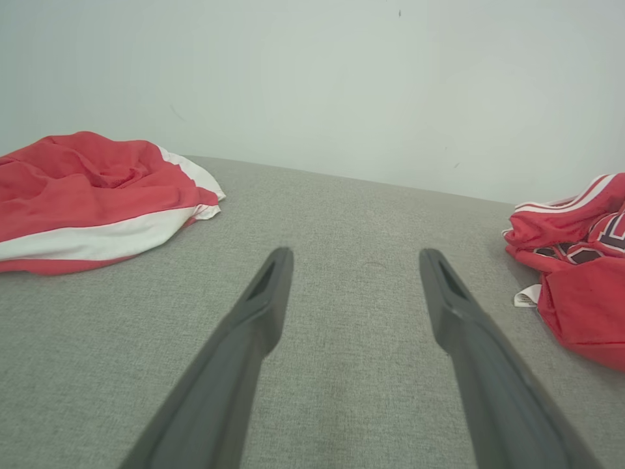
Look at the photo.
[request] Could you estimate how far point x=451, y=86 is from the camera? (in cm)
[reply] about 58.7 cm
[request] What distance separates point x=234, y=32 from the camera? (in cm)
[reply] about 58.5 cm
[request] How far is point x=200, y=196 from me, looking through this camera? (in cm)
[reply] about 35.1 cm
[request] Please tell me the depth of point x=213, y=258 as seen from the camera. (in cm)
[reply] about 29.1 cm
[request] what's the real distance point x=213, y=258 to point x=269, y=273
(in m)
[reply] about 0.210 m
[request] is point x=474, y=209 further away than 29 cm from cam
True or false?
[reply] true
